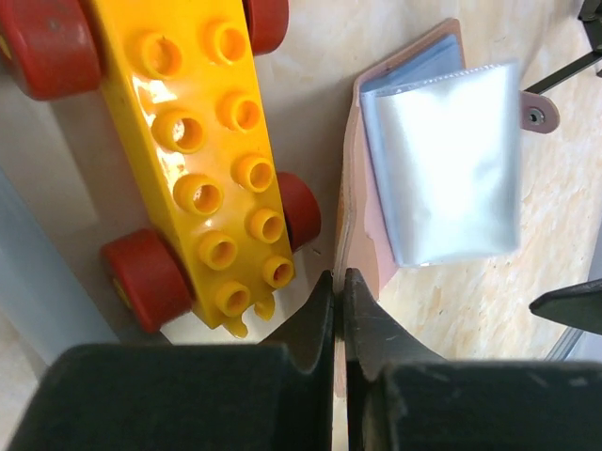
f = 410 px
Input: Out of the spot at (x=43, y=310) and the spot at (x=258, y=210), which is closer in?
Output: the spot at (x=43, y=310)
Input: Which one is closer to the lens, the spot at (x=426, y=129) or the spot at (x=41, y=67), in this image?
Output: the spot at (x=41, y=67)
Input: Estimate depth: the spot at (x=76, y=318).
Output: about 3.8 inches
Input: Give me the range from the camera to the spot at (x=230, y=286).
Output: about 4.5 inches
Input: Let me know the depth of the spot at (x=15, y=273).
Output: about 3.5 inches
